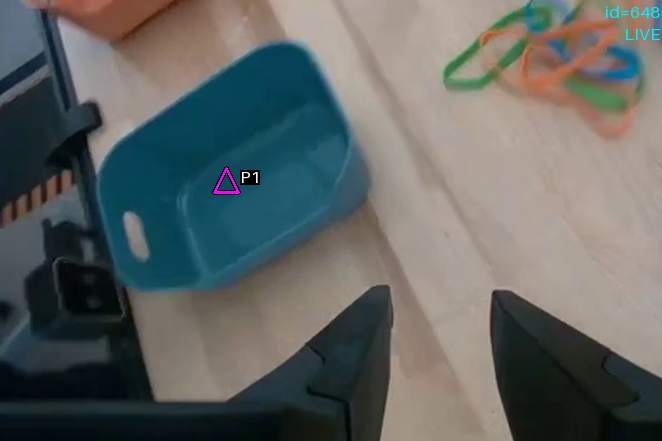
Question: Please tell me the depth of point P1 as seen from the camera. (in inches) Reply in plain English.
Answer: I'd estimate 12.8 in.

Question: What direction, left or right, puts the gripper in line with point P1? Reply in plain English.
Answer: Left, as far as I can tell.

